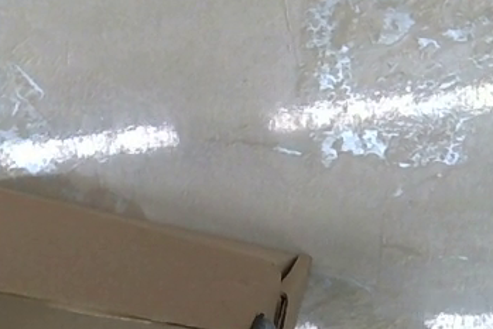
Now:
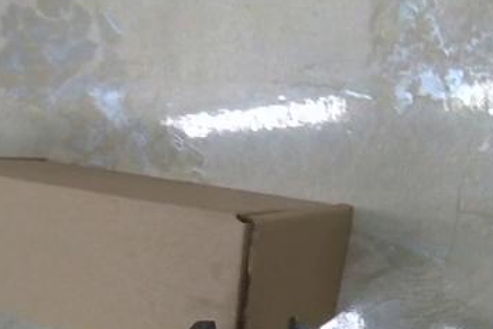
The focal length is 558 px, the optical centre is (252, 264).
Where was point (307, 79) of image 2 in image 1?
[241, 138]
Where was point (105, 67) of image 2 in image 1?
[25, 124]
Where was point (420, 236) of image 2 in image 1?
[351, 269]
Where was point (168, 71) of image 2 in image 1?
[99, 129]
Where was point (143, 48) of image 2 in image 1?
[69, 107]
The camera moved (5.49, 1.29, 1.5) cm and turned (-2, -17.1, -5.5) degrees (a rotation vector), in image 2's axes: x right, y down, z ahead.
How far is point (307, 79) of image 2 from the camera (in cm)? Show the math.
Same point in image 1: (241, 138)
Lens distortion: small
Corrected for the turn = (241, 138) rotated by (2, 17.1, 5.5) degrees = (426, 119)
Parallax in x = 426 - 307 = 119 px
Pixels from centre = 426 - 252 = 174 px
Depth = (focal length * move right - pixels from centre * move ahead) / parallax = (558 * 5.49 - 174 * 1.5) / 119 = (3063.42 - 261) / 119 = 2802.42 / 119 = 23.5 cm
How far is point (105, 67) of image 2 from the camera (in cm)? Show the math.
Same point in image 1: (25, 124)
Lens distortion: small
Corrected for the turn = (25, 124) rotated by (2, 17.1, 5.5) degrees = (216, 101)
Parallax in x = 216 - 105 = 111 px
Pixels from centre = 216 - 252 = -36 px
Depth = (focal length * move right - pixels from centre * move ahead) / parallax = (558 * 5.49 - (-36) * 1.5) / 111 = (3063.42 - (-54)) / 111 = 3117.42 / 111 = 28.1 cm
